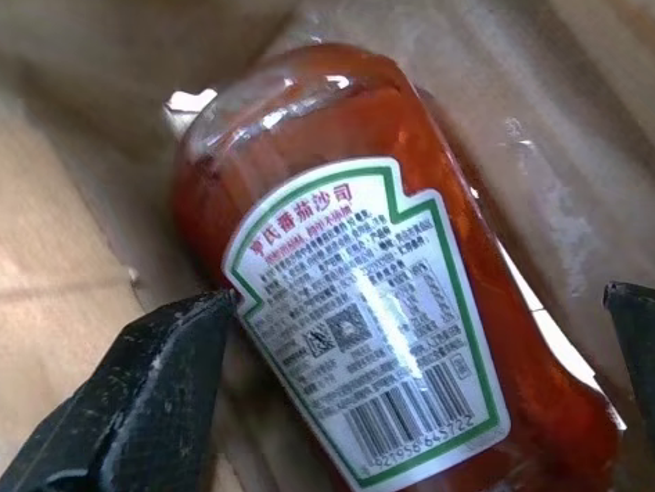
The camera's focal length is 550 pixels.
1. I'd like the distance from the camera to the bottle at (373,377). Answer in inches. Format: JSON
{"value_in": 3.8}
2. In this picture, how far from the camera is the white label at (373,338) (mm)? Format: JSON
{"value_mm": 97}
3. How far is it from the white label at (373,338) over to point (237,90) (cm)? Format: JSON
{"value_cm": 5.4}
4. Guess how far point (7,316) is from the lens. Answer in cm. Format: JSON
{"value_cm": 8.4}
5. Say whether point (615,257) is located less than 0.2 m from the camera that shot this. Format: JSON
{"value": true}
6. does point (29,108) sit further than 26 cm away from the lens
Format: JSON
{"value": false}
